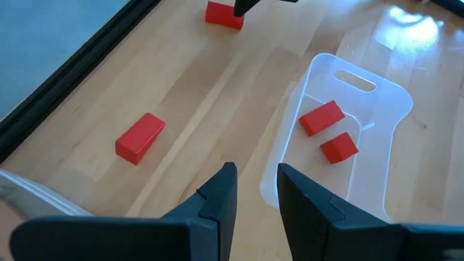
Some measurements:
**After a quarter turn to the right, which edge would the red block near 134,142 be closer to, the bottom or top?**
top

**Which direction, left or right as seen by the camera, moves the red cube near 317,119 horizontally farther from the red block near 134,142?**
right

